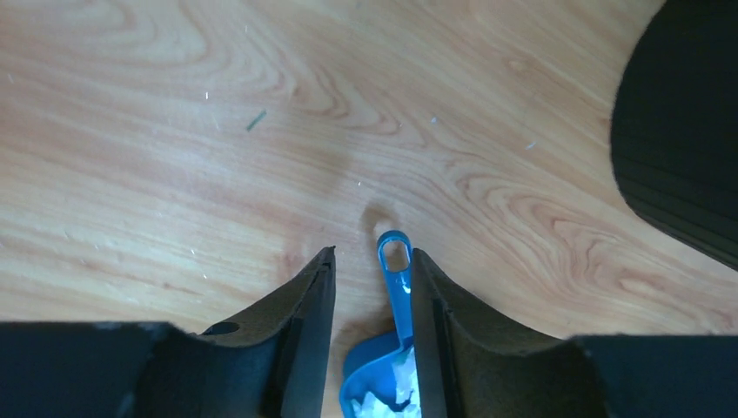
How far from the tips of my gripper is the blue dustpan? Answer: 11.2 cm
